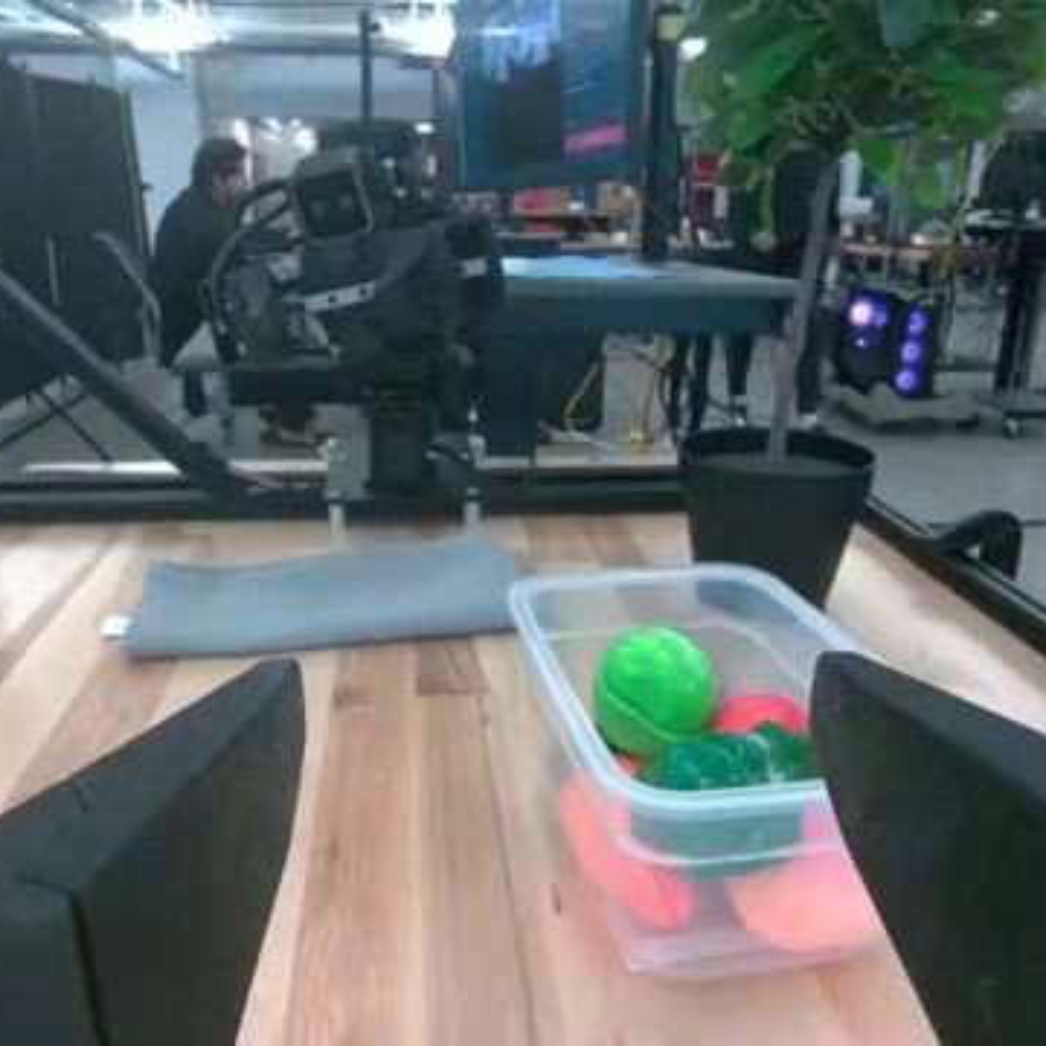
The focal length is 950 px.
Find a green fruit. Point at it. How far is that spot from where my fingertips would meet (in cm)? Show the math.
Where the fingertips would meet: at (563, 689), depth ≈ 10.9 cm
Green fruit: at (658, 681), depth ≈ 36.0 cm
Forward = object depth − fingertip depth = 36.0 − 10.9 = 25.1 cm
Right of the fingertips ≈ 6.0 cm
Down from the fingertips ≈ 4.0 cm
Straight-line distance = √(forward² + right² + down²) = √(25.1² + 6.0² + 4.0²) = 26.1 cm
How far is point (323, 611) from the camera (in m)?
0.563
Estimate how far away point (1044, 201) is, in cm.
415.6
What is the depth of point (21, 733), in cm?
45.4
